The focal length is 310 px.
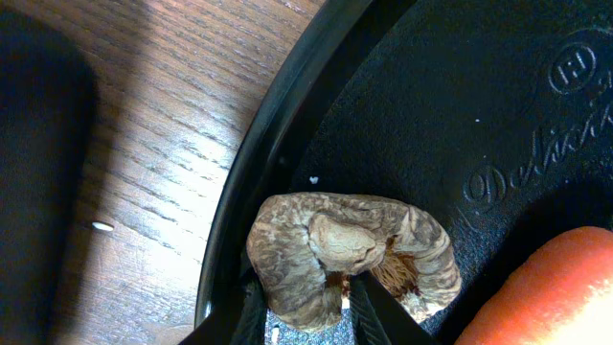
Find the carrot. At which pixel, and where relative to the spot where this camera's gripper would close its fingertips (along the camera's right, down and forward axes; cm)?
[546, 287], offset (6.9, -0.1, -0.8)

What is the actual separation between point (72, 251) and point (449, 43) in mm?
141

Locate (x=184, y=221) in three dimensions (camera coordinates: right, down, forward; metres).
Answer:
(-0.042, 0.017, 0.106)

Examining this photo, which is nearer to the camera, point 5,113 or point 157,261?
point 5,113

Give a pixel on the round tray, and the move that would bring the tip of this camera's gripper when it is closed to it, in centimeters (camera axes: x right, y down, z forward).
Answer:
(251, 172), offset (-1.4, -3.4, -1.4)

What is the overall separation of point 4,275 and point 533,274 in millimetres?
164

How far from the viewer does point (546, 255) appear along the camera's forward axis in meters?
0.09

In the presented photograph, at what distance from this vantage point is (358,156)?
97 mm

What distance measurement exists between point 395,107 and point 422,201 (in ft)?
0.10

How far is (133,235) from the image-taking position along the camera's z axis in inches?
4.20

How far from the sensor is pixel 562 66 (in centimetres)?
9.2

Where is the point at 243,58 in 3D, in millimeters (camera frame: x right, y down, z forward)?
(-19, -34, 92)

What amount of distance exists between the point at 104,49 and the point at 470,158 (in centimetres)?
11.6

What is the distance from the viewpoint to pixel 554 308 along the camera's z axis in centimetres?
8.5

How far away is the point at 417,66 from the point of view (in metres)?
0.09

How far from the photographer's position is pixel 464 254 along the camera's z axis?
4.21 inches

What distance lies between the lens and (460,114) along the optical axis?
9.5 cm

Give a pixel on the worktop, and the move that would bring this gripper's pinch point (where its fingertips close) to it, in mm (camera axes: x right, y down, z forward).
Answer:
(164, 114), offset (-44, -52, 1)
